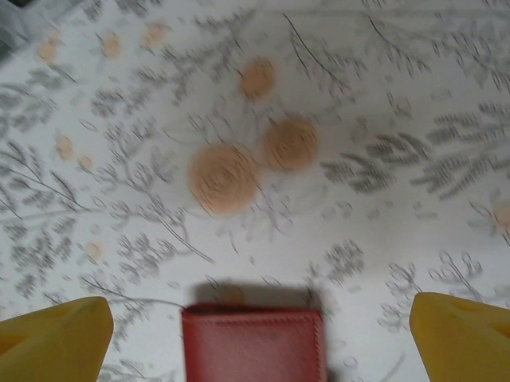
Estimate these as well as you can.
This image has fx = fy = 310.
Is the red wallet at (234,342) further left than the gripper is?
Yes.
